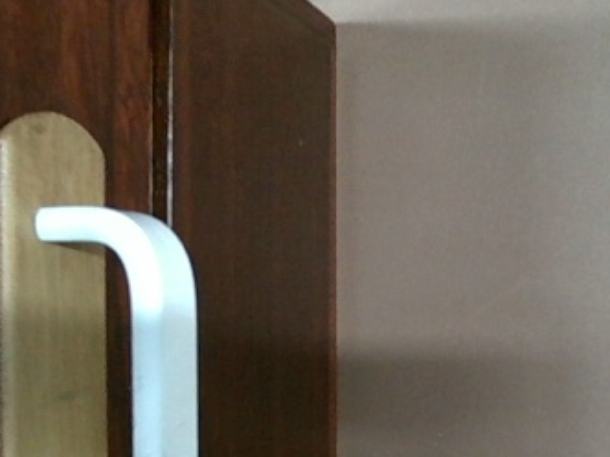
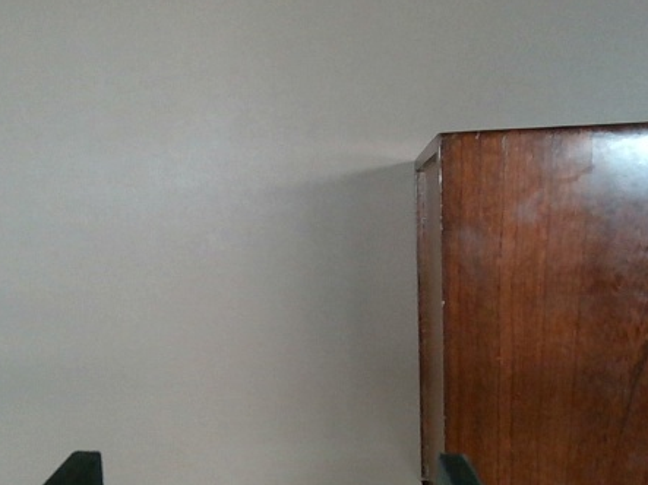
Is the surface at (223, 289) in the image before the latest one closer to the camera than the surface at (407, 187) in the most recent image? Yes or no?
yes
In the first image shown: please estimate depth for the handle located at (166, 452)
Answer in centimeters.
14.0
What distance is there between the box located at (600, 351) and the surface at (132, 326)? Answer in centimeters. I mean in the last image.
47.0
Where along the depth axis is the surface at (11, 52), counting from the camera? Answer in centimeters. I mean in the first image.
15.5
